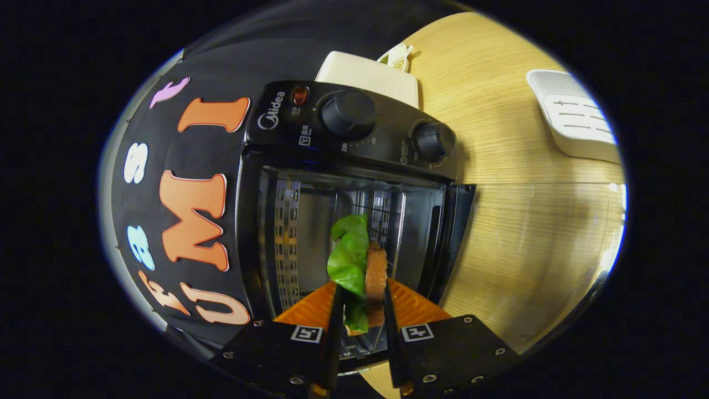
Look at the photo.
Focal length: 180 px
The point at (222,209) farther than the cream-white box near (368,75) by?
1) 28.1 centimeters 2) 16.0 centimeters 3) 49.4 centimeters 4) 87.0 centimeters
1)

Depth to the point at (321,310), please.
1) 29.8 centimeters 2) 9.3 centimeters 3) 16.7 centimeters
2)

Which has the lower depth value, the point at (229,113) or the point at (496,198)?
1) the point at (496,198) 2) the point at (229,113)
1)

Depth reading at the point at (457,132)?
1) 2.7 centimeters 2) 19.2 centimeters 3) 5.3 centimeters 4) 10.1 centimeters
2)

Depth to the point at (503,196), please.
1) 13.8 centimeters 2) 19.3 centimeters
1)

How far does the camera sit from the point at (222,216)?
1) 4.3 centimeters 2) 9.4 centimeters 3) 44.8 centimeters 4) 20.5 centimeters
3)

